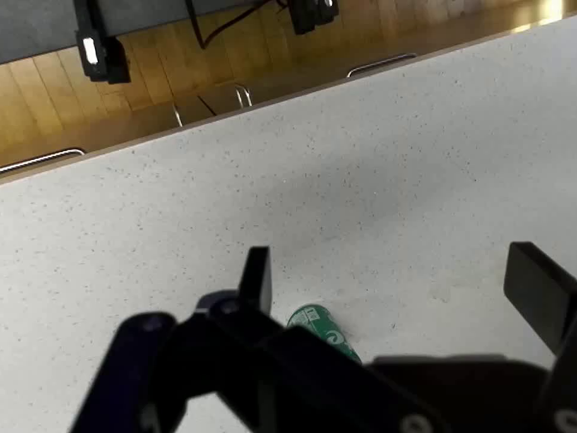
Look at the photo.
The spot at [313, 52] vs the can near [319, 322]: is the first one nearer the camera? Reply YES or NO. NO
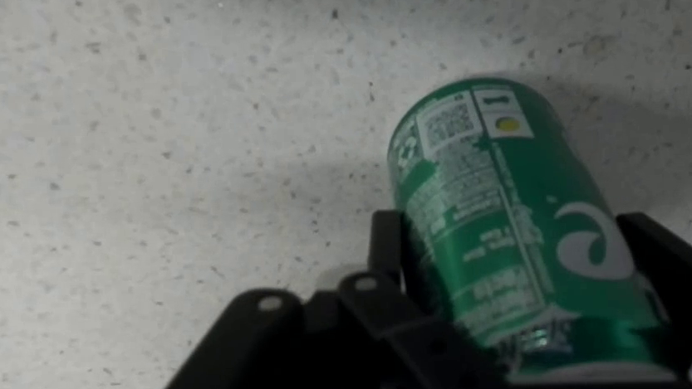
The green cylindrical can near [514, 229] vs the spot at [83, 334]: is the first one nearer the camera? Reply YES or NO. YES
